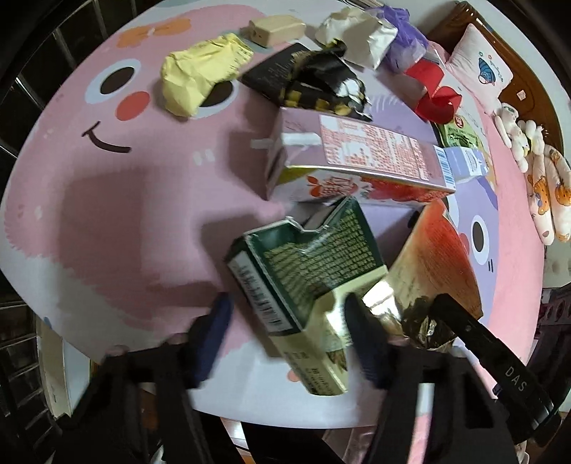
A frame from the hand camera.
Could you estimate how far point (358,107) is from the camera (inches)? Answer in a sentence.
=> The camera is 4.8 inches from point (358,107).
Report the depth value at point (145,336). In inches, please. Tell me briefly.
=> 4.5 inches, roughly.
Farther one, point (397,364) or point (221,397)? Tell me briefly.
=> Looks like point (221,397).
